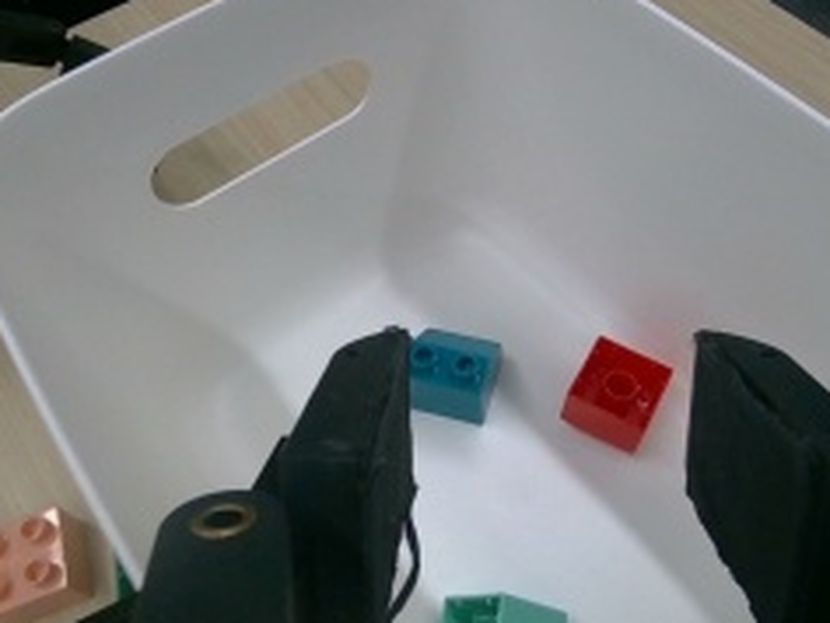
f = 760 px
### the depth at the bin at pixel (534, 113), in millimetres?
Approx. 277 mm.

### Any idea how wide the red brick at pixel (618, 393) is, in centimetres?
Approx. 3.3 cm.

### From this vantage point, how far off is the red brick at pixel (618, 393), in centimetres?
Approx. 29.4 cm.

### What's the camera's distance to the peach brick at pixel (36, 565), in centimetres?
Approx. 26.2 cm.

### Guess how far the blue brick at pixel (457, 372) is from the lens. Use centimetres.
Approx. 28.1 cm.

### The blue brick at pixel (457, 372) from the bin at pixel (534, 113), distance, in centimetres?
Approx. 9.9 cm.

